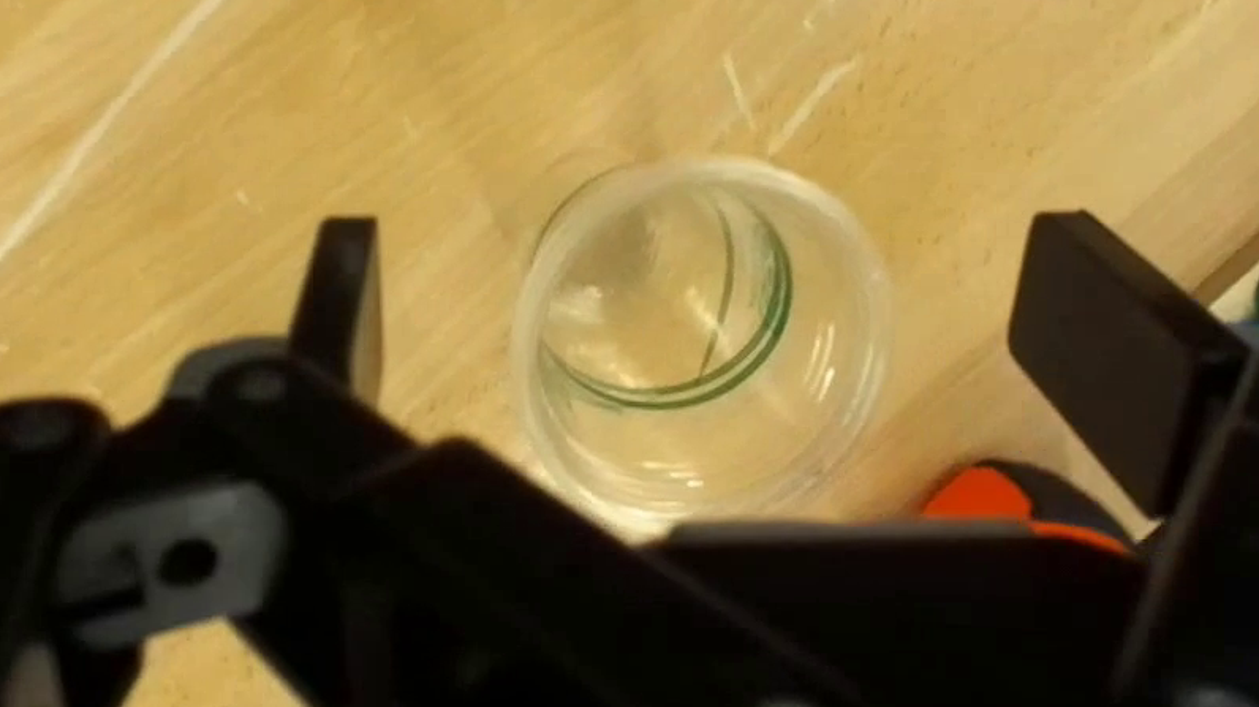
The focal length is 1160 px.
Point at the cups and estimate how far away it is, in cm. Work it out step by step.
Position in the image: (680, 351)
Opposite edges: (509, 373), (886, 307)
Span in pixels = sqrt((886 - 509)^2 + (373 - 307)^2) = 383 px
Physical span ≈ 12.8 cm
Depth = focal length * physical span / span in pixels = 1160 * 12.8 / 383 = 38.8 cm
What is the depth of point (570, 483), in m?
0.379
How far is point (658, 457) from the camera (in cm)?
38.7
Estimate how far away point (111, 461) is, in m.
0.106
